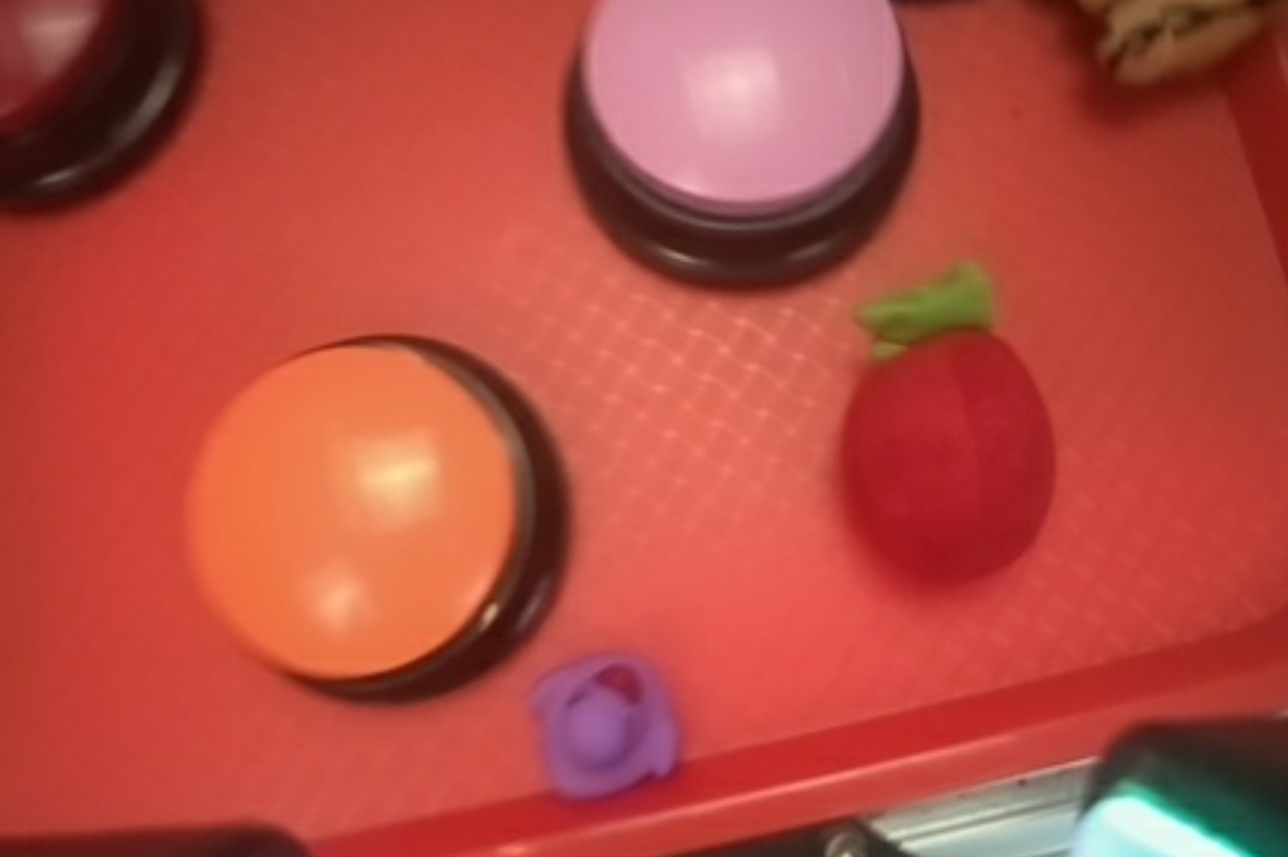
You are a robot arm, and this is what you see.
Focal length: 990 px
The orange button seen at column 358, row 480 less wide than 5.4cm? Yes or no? No
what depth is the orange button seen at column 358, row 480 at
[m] Roughly 0.211m from the viewpoint.
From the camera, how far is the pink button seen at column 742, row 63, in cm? Close to 22.0cm.
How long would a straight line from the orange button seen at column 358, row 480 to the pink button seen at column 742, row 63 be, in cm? roughly 12.6cm
